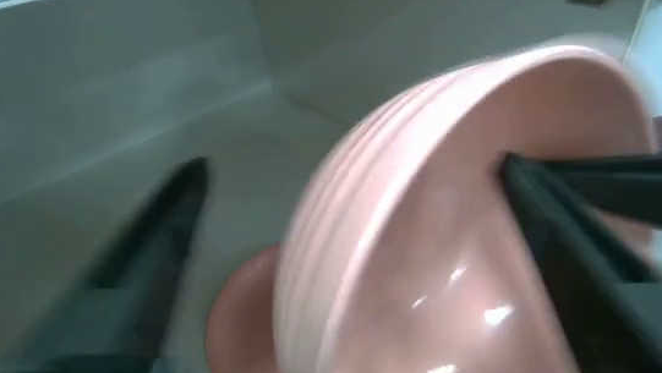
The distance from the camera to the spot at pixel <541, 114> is 0.152 metres.
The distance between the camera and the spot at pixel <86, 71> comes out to 0.483 metres.
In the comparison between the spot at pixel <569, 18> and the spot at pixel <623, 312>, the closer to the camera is the spot at pixel <623, 312>.
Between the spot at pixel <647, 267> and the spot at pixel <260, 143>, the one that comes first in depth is the spot at pixel <647, 267>.
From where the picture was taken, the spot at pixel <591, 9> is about 0.266 metres away.
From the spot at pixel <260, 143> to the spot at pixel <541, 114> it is 0.453 metres.
